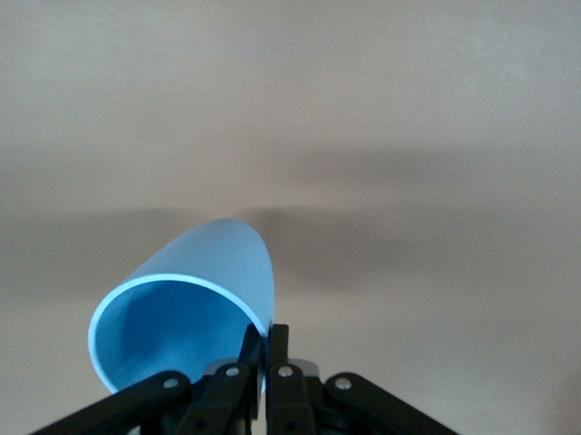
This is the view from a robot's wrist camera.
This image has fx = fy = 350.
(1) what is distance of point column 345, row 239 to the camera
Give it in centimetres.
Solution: roughly 32.4 cm
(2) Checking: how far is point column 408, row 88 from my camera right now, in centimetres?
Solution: roughly 28.4 cm
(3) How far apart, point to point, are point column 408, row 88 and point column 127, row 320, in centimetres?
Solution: roughly 26.0 cm
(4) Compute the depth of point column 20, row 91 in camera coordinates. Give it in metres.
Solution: roughly 0.260 m
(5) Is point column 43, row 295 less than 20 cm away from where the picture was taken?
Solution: no
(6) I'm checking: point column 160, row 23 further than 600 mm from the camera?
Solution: no
